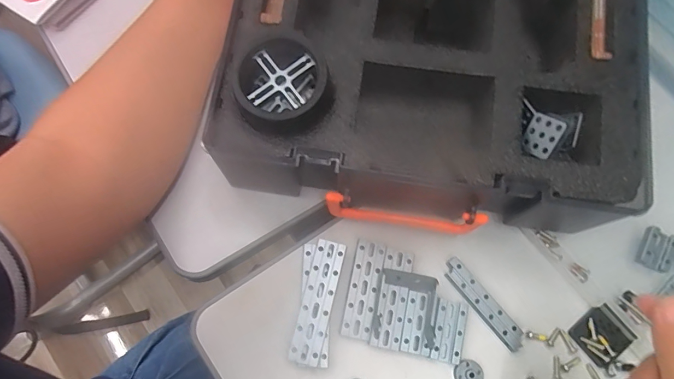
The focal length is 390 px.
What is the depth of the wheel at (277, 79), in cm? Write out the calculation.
Endpoints: (233, 86), (331, 86)
True span ~ 6.7 cm
Span in pixels = 331 - 233 = 98 px
Distance from the camera = focal length * true span / span in pixels = 390 * 6.7 / 98 = 26.7 cm
